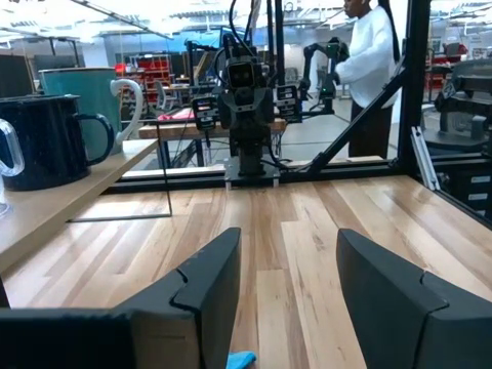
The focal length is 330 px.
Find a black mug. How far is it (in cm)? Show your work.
Position in the image: (44, 118)
Edges: (37, 96), (48, 187)
Span in the image = √((48 - 37)² + (187 - 96)²) = 92 px
True span ≈ 9.3 cm
Distance from the camera = focal length · true span / span in the image = 330 · 9.3 / 92 = 33.4 cm
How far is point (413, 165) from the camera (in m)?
0.759
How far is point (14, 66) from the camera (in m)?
4.735
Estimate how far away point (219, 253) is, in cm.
8.4
